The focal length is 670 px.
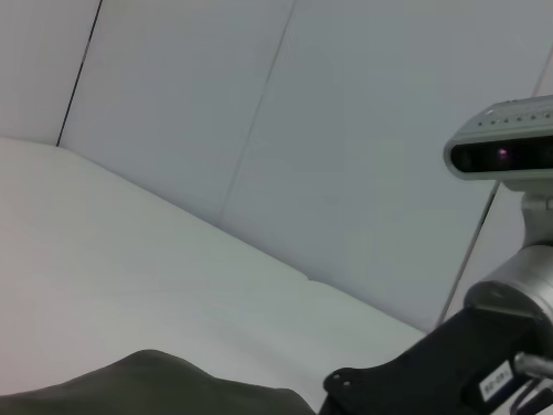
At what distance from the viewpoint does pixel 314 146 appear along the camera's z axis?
0.994m

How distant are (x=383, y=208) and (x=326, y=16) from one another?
297 mm

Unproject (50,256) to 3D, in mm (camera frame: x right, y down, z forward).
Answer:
(-222, 48, 656)

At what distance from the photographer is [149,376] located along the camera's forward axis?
47.5 cm

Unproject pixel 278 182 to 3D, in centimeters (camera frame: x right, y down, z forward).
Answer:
(0.3, -3.8, 102.2)

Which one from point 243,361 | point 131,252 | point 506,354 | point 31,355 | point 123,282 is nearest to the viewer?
point 506,354

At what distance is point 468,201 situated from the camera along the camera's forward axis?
88.6cm

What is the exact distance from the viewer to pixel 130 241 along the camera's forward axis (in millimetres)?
814

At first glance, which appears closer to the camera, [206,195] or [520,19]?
[520,19]

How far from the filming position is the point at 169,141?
1.125 metres

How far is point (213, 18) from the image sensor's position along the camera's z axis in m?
1.086

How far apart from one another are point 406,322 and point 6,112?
0.737m

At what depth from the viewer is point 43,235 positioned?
714 millimetres

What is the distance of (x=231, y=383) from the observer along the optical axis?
0.484 m

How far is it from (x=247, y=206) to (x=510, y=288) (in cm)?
65.6

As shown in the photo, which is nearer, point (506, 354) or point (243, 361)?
point (506, 354)

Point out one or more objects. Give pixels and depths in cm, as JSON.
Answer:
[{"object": "pale panelled wall", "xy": [240, 59], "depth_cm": 106.0}]

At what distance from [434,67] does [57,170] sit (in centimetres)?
58.7
